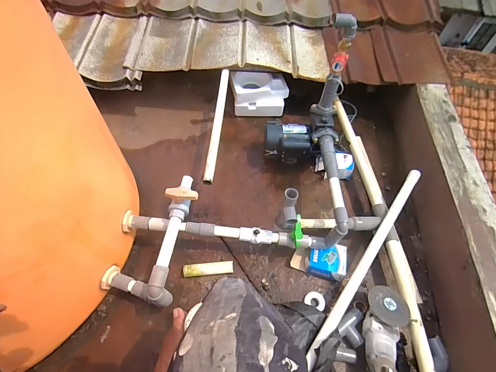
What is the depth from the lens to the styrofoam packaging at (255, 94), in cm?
111.0
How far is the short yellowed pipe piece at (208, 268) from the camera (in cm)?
75.8
